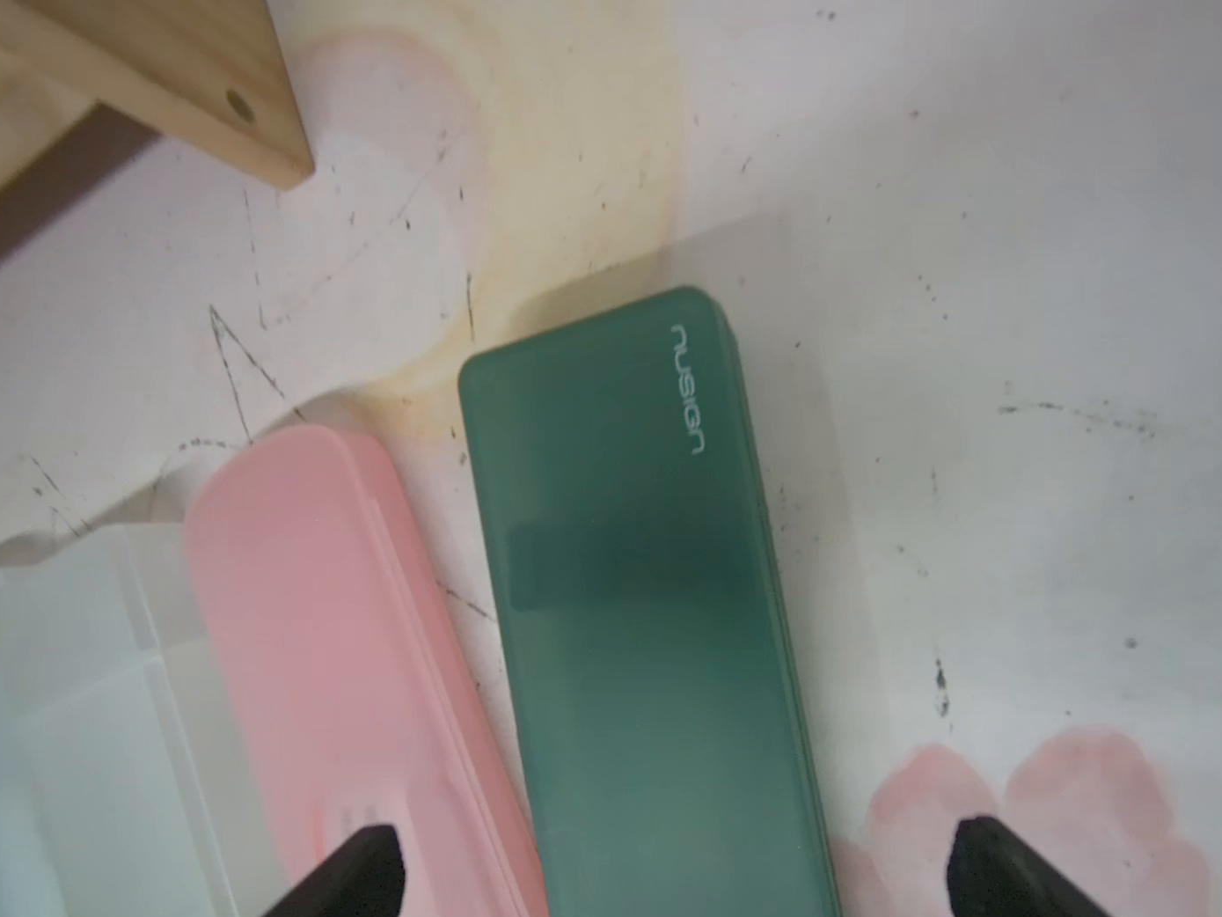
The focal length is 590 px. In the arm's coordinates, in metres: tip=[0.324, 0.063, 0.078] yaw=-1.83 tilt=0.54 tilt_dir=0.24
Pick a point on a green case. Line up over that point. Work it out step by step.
Green case: at (611, 442)
Where the gripper would land: (725, 752)
Offset right in the image ≈ -0.028 m
Offset up in the image ≈ 0.067 m
Image right, in the arm's axes = (cos(yaw), sin(yaw)) = (cos(-1.83), sin(-1.83)) = (-0.256, -0.967)
Image up, in the arm's axes = (-sin(yaw), cos(yaw)) = (0.967, -0.256)
Move = offset right · image right + offset up · image up = -0.028 · (-0.256, -0.967) + 0.067 · (0.967, -0.256) = (0.072, 0.010) m
Target = tip + move = (0.324, 0.063) + (0.072, 0.010) = (0.396, 0.073) m
Length of the move = √(0.072² + 0.010²) = 0.073 m
Lined up already (within 0.02 m)? 0.073 ≥ 0.02, so no
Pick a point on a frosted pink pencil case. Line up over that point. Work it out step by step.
Frosted pink pencil case: at (358, 713)
Where the gripper would land: (725, 752)
Offset right in the image ≈ -0.115 m
Offset up in the image ≈ -0.006 m, after correcting for the viewing angle (in raw pixels, the point is above the landing spot)
Image right, in the arm's axes = (cos(yaw), sin(yaw)) = (cos(-1.83), sin(-1.83)) = (-0.256, -0.967)
Image up, in the arm's axes = (-sin(yaw), cos(yaw)) = (0.967, -0.256)
Move = offset right · image right + offset up · image up = -0.115 · (-0.256, -0.967) + (-0.006) · (0.967, -0.256) = (0.024, 0.113) m
Target = tip + move = (0.324, 0.063) + (0.024, 0.113) = (0.348, 0.176) m
Length of the move = √(0.024² + 0.113²) = 0.116 m
Lined up already (within 0.02 m)? 0.116 ≥ 0.02, so no
